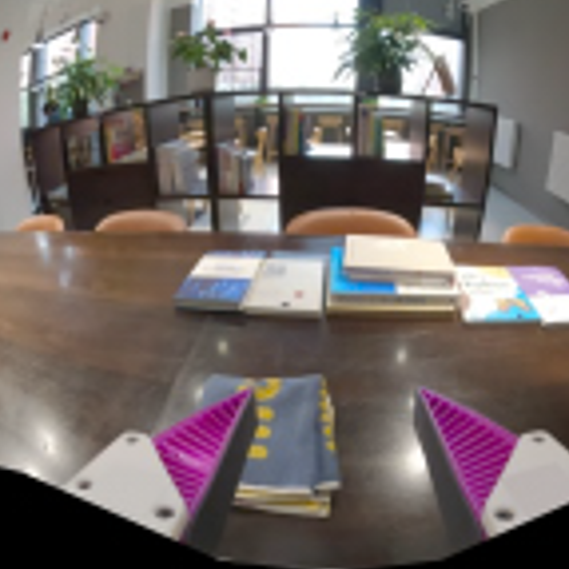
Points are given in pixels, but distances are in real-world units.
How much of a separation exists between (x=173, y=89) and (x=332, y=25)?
296.0 cm

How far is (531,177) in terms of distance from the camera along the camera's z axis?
3.276m

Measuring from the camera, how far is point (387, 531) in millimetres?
301

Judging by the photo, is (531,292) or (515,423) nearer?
(515,423)

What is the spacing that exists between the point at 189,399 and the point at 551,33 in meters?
4.427

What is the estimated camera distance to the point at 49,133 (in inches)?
77.91

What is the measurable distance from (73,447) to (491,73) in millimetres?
5860

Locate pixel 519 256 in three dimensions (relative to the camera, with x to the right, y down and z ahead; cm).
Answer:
(67.5, -7.1, 84.3)

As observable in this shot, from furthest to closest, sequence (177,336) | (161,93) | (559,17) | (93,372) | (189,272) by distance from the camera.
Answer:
(161,93) → (559,17) → (189,272) → (177,336) → (93,372)

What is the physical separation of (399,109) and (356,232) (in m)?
4.382

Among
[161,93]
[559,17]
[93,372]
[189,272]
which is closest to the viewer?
[93,372]

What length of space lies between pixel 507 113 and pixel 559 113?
129.2cm

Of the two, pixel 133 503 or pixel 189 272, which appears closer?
pixel 133 503

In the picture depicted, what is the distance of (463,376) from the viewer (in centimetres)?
49.9

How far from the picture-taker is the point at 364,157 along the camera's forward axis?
1604mm

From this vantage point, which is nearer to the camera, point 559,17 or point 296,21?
point 559,17

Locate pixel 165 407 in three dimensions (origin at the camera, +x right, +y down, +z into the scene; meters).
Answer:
(-0.184, 0.186, 0.481)

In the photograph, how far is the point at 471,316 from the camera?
61.5 centimetres

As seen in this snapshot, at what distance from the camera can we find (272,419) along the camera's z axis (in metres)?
0.422

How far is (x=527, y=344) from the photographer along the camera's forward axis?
53.6cm

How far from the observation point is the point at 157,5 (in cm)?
418.2

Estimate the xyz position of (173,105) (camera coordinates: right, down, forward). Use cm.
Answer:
(-73.8, -109.7, 190.6)

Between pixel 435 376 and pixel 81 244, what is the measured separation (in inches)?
43.31
